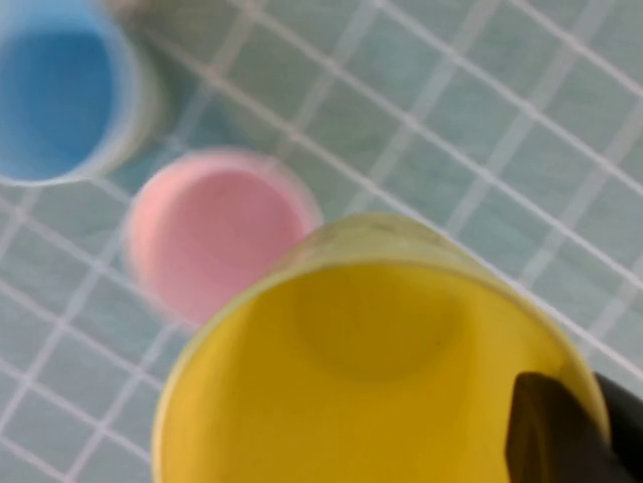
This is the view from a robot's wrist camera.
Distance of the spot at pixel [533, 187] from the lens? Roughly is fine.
32 centimetres

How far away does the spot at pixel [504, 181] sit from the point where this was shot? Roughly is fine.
32 centimetres

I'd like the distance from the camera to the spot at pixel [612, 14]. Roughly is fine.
31 centimetres

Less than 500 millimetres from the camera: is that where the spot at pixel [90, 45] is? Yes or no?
yes

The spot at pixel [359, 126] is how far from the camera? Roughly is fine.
32 centimetres

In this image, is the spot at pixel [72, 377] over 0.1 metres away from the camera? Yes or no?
yes

